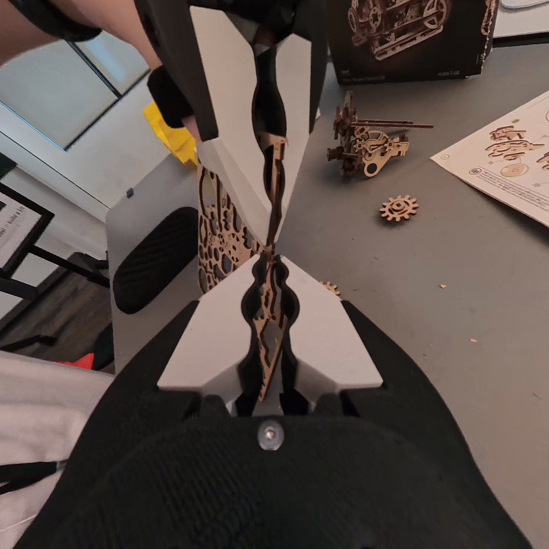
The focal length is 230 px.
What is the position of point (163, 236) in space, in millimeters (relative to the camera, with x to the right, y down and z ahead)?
(-175, -60, 364)

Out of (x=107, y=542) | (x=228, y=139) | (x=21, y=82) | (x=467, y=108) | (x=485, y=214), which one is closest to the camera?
(x=107, y=542)

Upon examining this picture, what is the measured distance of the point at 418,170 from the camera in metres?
0.22

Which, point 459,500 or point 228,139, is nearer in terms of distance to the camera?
point 459,500

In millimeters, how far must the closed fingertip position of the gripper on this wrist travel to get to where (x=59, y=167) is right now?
2972

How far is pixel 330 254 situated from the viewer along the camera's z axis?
0.22m

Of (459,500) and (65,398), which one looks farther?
(65,398)

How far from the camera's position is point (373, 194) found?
235mm

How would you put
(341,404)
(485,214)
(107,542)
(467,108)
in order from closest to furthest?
1. (107,542)
2. (341,404)
3. (485,214)
4. (467,108)

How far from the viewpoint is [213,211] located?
0.652ft

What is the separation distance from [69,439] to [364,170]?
0.41 m

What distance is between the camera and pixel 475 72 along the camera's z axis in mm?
242

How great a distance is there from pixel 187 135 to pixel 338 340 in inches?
19.45

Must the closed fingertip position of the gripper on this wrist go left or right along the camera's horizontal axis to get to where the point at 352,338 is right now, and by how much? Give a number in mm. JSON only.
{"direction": "right", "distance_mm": 28}

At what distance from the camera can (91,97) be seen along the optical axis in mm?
2042

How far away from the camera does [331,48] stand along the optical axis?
334mm

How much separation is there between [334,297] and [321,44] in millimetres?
130

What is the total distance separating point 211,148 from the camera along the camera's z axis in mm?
107

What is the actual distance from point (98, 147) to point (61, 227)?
0.83m

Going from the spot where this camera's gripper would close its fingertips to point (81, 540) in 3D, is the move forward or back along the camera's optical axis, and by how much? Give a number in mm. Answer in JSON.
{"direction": "back", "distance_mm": 116}

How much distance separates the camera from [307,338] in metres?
0.08

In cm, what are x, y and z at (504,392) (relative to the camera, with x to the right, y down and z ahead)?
(12.6, 6.5, 12.6)

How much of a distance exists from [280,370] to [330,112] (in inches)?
14.54

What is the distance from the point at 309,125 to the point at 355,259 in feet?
0.39

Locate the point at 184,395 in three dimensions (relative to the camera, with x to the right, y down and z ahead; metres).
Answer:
(-0.024, 0.033, 0.062)

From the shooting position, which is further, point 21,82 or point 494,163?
point 21,82

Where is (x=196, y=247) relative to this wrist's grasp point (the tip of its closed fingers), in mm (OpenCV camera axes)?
(-110, -25, 177)
